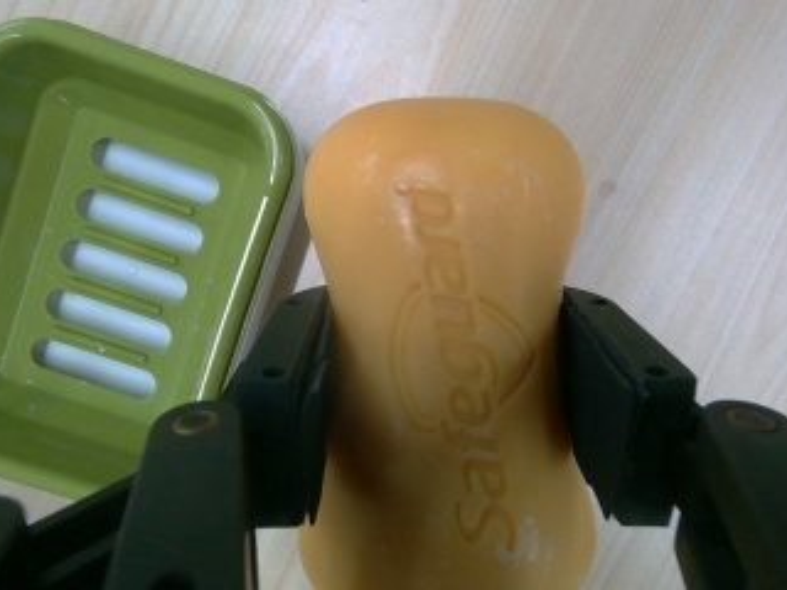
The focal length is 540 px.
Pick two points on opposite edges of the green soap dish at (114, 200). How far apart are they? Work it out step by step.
Physical size ≈ 12.8 cm
Opposite edges: (17, 478), (157, 58)
Apparent size = √((157 − 17)² + (478 − 58)²) = 443 px
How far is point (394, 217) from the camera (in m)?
0.08
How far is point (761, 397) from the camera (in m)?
0.20
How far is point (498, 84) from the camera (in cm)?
18.3
